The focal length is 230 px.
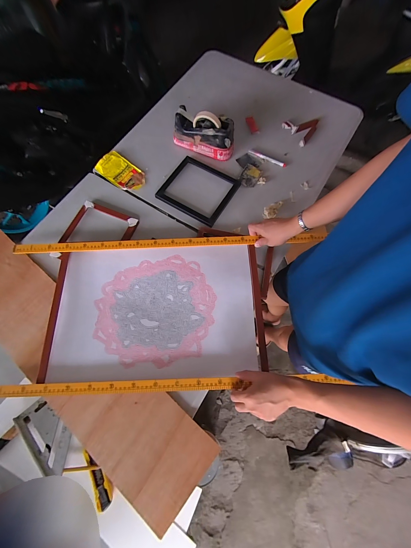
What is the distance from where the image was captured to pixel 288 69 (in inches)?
65.08

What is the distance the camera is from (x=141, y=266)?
2.128 feet

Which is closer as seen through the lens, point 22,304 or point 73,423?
point 73,423

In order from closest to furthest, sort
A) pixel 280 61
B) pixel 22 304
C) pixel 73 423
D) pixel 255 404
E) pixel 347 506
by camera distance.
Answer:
1. pixel 255 404
2. pixel 73 423
3. pixel 22 304
4. pixel 347 506
5. pixel 280 61

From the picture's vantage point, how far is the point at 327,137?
32.18 inches

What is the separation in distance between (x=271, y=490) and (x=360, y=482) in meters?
0.418

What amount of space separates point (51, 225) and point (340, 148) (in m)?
1.004

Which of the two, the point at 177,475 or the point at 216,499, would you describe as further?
the point at 216,499

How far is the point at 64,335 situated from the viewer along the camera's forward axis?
0.587 m

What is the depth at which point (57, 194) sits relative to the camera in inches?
54.86

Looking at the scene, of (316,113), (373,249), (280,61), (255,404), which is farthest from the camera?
(280,61)

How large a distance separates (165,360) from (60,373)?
25.3 centimetres

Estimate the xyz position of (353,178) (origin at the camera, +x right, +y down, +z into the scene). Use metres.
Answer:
(0.272, -0.175, 0.415)

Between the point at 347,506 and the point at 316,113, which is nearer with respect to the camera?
the point at 316,113

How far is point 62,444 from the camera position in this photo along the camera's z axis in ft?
1.641

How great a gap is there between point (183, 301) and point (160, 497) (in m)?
0.412

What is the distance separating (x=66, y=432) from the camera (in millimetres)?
509

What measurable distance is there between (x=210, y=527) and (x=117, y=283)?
1.208 metres

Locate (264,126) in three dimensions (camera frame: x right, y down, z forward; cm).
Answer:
(21.7, -54.3, 83.1)

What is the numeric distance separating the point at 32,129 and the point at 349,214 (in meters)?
1.524

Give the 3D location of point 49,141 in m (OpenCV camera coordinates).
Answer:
(-0.865, -0.736, 1.255)

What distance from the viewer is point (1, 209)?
1.220m

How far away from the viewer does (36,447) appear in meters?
0.499
